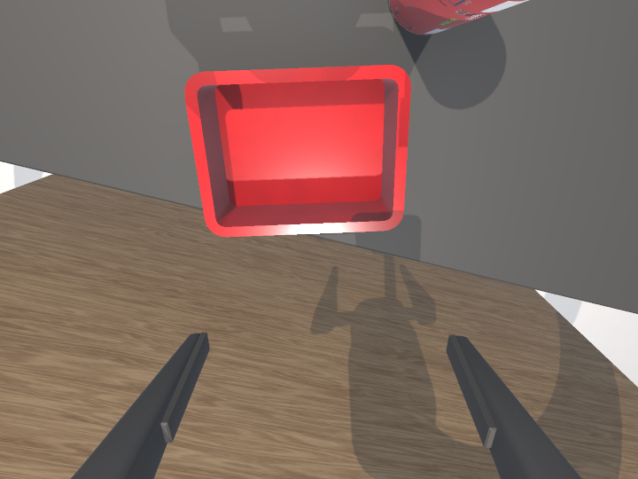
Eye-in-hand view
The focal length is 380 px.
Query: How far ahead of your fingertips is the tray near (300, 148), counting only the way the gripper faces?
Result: That'd be 16.7 centimeters.
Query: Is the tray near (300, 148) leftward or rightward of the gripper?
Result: Left!
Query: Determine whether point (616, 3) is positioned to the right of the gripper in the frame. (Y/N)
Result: Y.
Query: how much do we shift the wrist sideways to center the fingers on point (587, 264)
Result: Estimate: 22.7 centimeters right.
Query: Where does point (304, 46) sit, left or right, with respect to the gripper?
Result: Left, no doubt.
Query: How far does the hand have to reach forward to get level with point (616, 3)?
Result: About 18.4 centimeters.
